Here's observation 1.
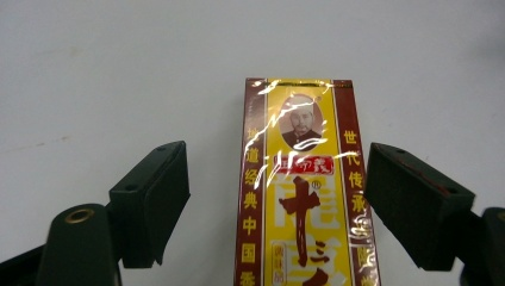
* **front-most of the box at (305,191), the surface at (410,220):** The surface at (410,220)
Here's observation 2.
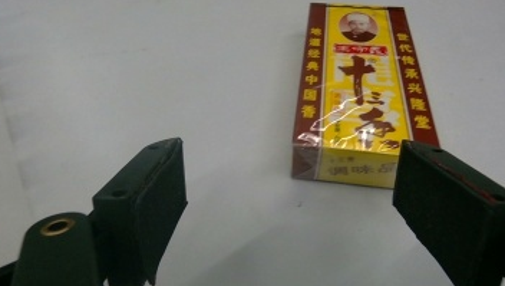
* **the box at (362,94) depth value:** 139mm
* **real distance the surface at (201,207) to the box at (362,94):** 87mm
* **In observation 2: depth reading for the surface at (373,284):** 112mm
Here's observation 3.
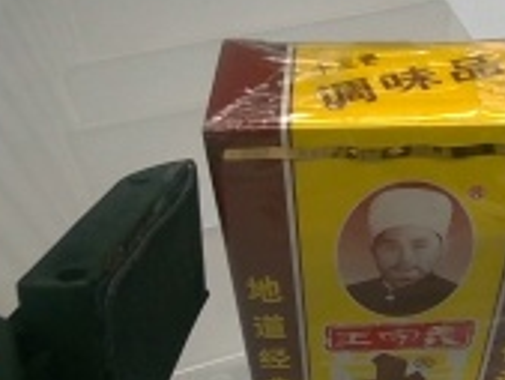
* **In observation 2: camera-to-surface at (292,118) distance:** 166mm
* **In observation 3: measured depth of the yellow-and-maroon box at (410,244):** 88mm
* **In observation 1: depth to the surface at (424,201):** 70mm
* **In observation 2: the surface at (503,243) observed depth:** 64mm
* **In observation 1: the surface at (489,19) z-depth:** 190mm
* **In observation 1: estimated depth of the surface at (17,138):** 156mm
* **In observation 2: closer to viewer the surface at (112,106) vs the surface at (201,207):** The surface at (201,207)
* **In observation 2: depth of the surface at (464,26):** 213mm
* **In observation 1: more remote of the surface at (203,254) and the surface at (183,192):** The surface at (203,254)
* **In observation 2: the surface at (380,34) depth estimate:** 170mm
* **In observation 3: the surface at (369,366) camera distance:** 125mm
